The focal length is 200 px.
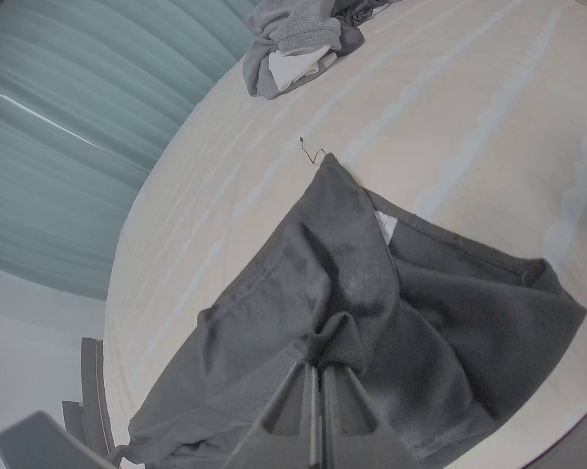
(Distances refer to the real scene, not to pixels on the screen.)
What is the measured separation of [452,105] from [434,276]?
14.1 centimetres

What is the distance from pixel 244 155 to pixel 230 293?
0.633 feet

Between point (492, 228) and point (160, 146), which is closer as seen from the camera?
point (492, 228)

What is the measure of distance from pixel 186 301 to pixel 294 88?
0.339 metres

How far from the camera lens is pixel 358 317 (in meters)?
0.102

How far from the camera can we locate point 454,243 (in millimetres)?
91

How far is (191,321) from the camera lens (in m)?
0.217

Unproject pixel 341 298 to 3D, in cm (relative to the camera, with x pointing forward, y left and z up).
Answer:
(11.1, -2.8, -3.7)

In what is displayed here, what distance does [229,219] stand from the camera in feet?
0.773

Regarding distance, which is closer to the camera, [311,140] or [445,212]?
[445,212]

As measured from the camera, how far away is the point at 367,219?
0.120 m

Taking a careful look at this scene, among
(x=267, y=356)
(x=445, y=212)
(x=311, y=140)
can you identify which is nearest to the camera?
(x=445, y=212)

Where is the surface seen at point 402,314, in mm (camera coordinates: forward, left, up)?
(89, -55, -40)

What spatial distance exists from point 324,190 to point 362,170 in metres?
0.035

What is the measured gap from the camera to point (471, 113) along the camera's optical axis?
10.5 cm

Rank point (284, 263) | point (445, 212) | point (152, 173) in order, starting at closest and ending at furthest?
point (445, 212), point (284, 263), point (152, 173)

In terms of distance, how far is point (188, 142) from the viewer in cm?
60.5

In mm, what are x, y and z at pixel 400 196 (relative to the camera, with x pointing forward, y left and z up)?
(122, -70, 26)

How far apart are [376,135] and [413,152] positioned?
1.49 inches

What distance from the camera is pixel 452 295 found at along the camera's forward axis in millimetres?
77

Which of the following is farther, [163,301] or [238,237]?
[163,301]

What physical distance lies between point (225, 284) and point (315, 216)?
11.9 cm

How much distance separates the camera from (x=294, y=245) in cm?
14.3
